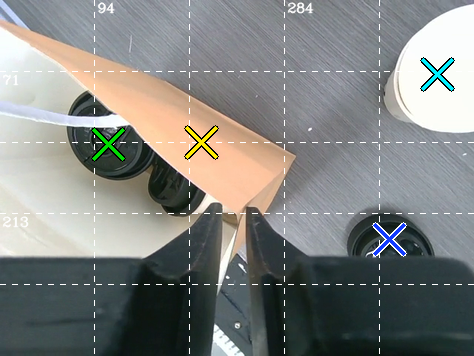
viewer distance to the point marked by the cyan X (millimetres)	212
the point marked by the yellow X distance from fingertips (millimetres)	44
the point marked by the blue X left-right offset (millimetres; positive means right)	+168
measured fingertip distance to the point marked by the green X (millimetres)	170
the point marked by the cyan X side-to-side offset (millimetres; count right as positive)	+150
